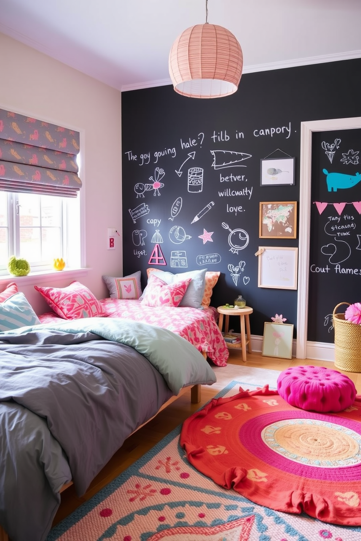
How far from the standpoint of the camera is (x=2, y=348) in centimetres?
245

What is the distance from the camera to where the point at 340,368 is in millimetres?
4090

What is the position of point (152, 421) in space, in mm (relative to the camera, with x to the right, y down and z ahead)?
(-184, 988, 2955)

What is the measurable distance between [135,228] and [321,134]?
2185 mm

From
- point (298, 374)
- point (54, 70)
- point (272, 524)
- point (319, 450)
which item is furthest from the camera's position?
point (54, 70)

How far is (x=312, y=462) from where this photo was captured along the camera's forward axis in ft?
7.98

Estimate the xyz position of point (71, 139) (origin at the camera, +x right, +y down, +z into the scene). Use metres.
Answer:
(-1.02, -1.23, 4.25)

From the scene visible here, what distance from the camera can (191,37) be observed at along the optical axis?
7.92 feet

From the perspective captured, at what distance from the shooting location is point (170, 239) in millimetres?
4938

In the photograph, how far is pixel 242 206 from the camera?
4.58 m

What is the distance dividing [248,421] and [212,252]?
7.09ft

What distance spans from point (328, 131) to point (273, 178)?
65cm

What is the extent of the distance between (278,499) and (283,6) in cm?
312

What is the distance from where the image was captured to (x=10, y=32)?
3568mm

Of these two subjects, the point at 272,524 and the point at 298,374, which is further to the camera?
the point at 298,374

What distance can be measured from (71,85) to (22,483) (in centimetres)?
370

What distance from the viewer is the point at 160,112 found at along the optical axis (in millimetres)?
4879

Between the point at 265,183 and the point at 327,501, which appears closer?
the point at 327,501

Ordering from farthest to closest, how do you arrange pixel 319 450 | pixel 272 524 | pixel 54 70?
pixel 54 70 → pixel 319 450 → pixel 272 524

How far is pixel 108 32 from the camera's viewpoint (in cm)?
363

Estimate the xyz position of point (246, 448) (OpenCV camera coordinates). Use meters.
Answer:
(0.37, 1.01, 2.57)

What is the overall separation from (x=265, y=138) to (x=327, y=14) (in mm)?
1299

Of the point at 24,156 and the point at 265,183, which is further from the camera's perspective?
the point at 265,183
